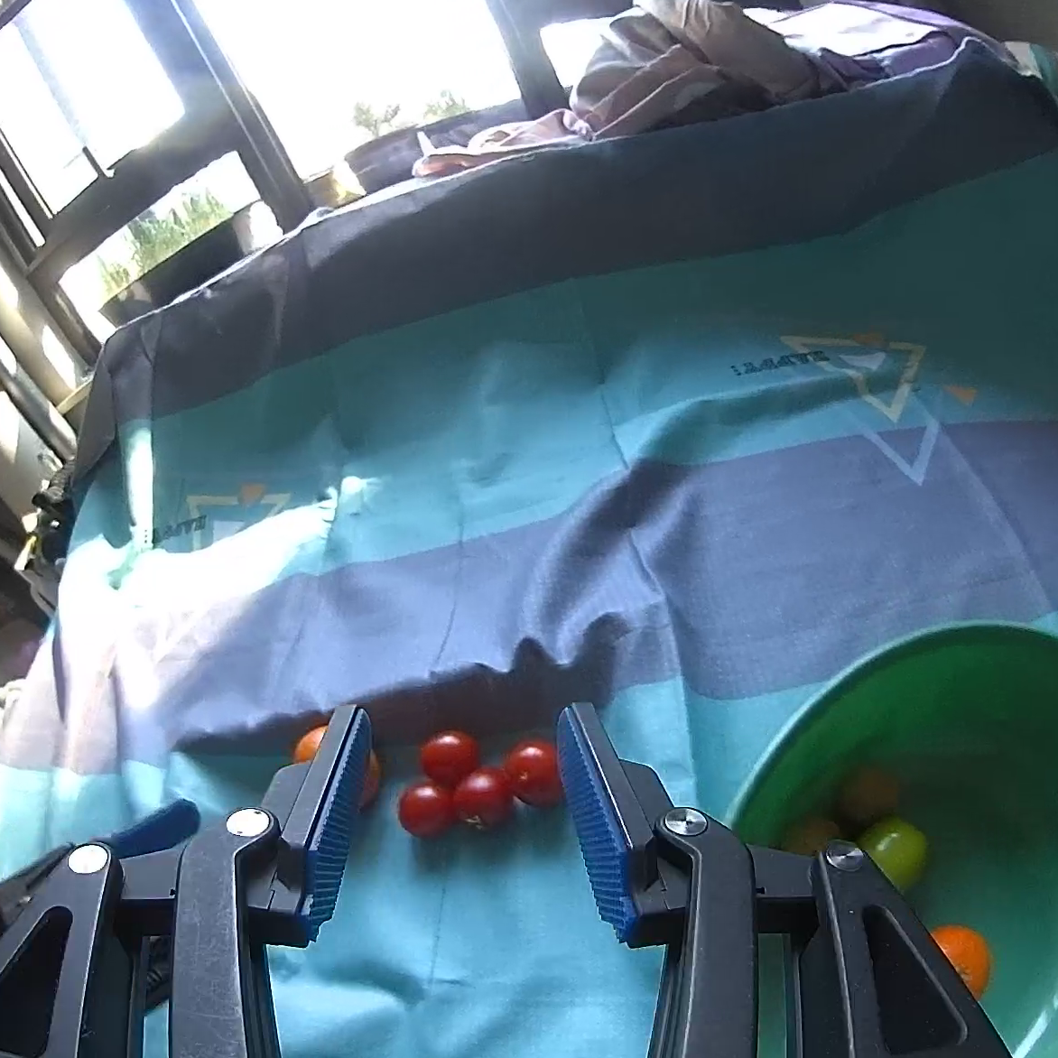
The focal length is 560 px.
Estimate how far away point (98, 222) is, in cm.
88.0
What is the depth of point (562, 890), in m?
0.208
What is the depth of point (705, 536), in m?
0.297
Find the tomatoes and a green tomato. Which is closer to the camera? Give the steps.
Tomatoes: at (474, 780), depth: about 23.8 cm
Green tomato: at (895, 850), depth: about 13.5 cm
Compare the depths: 13.5 < 23.8
Answer: green tomato
